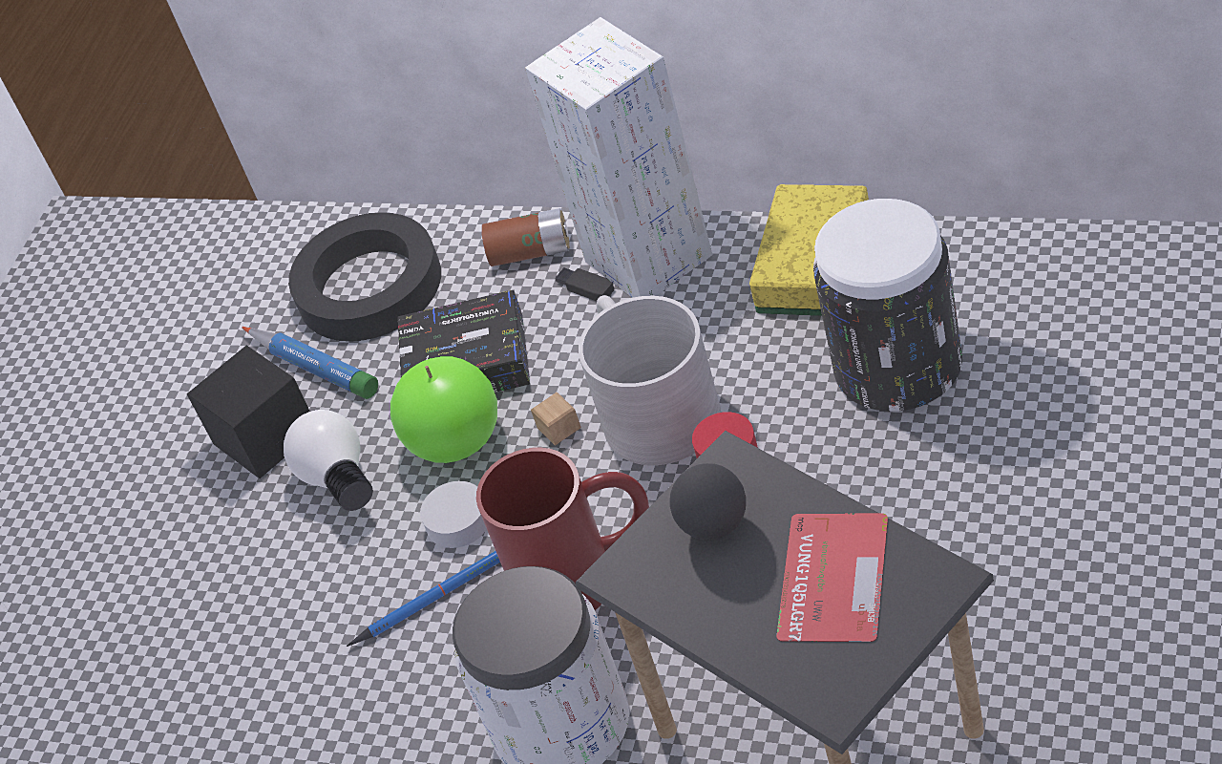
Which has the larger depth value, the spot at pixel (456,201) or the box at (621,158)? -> The spot at pixel (456,201).
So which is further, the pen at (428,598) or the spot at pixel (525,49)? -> The spot at pixel (525,49).
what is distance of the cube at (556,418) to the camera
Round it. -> Approximately 5 ft.
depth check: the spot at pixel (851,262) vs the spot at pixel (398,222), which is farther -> The spot at pixel (398,222).
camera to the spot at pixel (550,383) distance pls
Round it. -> Approximately 5 ft.
